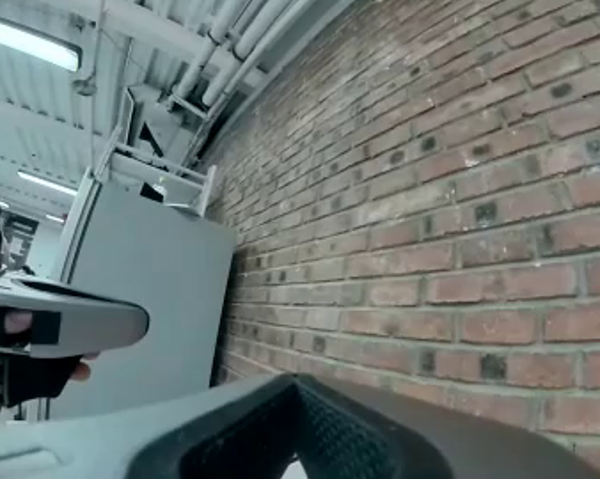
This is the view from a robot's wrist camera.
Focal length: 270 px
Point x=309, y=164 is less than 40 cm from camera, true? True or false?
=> False.
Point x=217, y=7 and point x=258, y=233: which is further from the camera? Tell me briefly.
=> Point x=217, y=7 is further away.
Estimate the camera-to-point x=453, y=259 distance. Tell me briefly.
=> Its depth is about 41.7 cm.
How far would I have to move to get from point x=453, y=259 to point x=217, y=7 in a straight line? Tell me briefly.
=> It's about 195.2 cm.
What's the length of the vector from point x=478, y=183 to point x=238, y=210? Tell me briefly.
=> My estimate is 103.6 cm.
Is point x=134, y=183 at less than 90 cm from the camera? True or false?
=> False.
